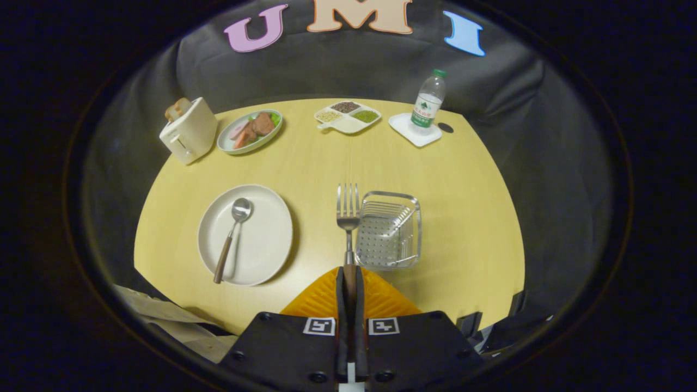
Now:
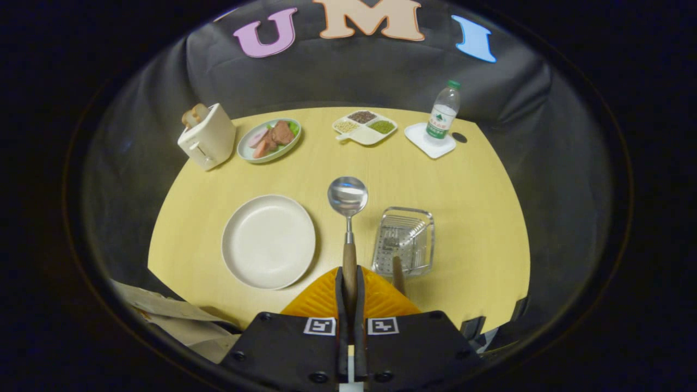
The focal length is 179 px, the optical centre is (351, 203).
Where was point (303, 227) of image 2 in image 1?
[280, 218]
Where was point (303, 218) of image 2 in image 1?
[280, 208]
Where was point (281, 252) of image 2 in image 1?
[257, 245]
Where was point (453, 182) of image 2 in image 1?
[439, 171]
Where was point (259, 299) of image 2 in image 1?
[236, 296]
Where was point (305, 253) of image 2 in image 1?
[282, 246]
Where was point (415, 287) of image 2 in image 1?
[406, 282]
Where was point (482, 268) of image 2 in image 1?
[474, 260]
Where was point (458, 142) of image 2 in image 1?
[444, 132]
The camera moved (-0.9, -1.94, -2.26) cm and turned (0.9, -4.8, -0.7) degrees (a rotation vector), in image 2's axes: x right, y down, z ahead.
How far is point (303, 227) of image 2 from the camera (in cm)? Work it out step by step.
Match in image 1: (280, 218)
Lens distortion: small
With the camera's turn undone = (280, 218) rotated by (-0.9, 4.8, 0.7) degrees = (297, 220)
Parallax in y = 220 − 227 = -7 px, too small to triangulate
Depth ≈ 33.5 cm
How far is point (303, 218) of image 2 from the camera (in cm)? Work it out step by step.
Match in image 1: (280, 208)
Lens distortion: small
With the camera's turn undone = (280, 208) rotated by (-0.9, 4.8, 0.7) degrees = (297, 210)
Parallax in y = 210 − 218 = -8 px, too small to triangulate
Depth ≈ 33.9 cm
